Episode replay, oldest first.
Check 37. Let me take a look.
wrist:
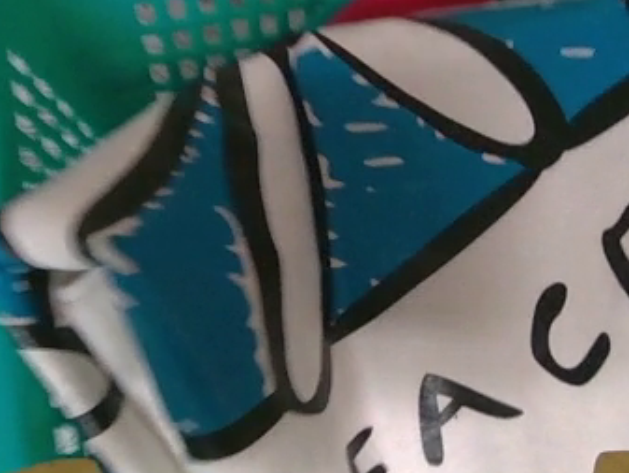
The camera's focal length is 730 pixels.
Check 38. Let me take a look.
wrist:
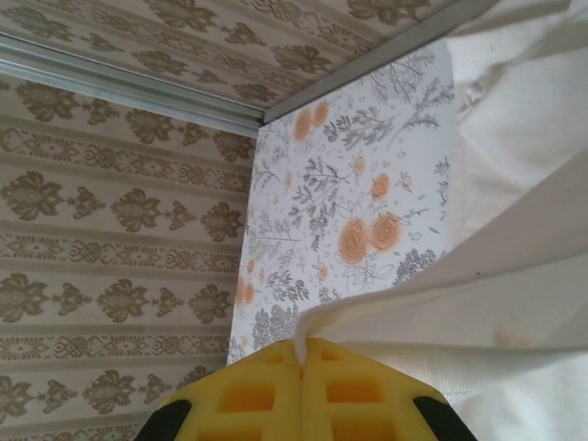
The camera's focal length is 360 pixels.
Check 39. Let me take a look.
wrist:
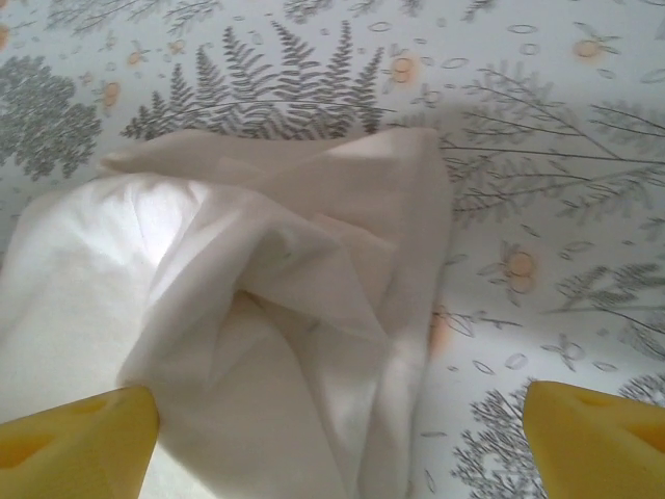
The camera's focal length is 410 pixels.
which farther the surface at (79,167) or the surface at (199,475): The surface at (79,167)
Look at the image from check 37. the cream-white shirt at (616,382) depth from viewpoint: 17.3 centimeters
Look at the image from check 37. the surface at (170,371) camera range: 13.9 centimeters
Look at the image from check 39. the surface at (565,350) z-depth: 14.9 centimeters
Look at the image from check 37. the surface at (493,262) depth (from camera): 18.0 centimeters
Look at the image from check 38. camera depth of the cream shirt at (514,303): 16.0 centimeters
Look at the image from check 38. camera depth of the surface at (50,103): 49.5 centimeters
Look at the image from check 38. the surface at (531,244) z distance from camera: 16.1 centimeters
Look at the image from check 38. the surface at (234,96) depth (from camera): 56.4 centimeters
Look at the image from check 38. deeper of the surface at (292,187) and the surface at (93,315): The surface at (93,315)
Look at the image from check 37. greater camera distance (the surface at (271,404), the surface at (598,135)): The surface at (598,135)
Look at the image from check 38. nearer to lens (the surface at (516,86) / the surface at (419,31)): The surface at (516,86)
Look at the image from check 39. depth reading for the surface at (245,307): 13.5 centimeters
